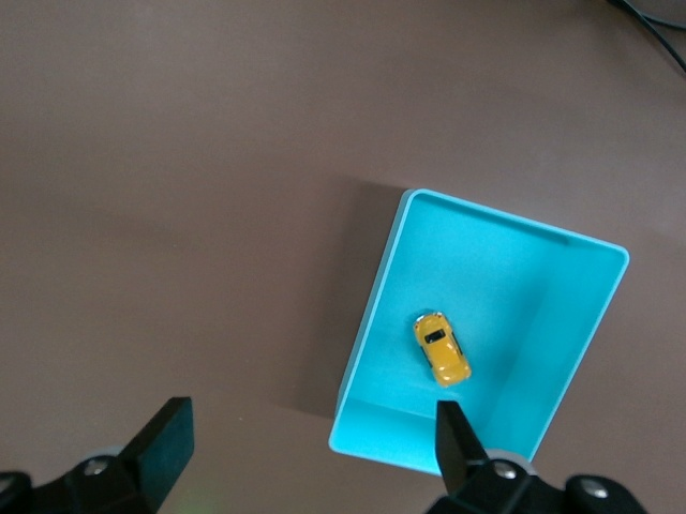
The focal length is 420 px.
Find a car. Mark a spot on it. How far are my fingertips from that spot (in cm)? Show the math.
Where the fingertips would meet: pixel (318, 409), depth ≈ 16.4 cm
Car: pixel (442, 349), depth ≈ 52.6 cm
Ahead = object depth − fingertip depth = 52.6 − 16.4 = 36.2 cm
Right of the fingertips ≈ 13.3 cm
Down from the fingertips ≈ 5.6 cm
Total distance = √(ahead² + right² + down²) = √(36.2² + 13.3² + 5.6²) = 39.0 cm
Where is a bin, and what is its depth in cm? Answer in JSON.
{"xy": [515, 311], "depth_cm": 55.0}
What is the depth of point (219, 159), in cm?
49.5
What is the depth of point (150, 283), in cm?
53.7
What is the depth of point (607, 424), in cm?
59.6
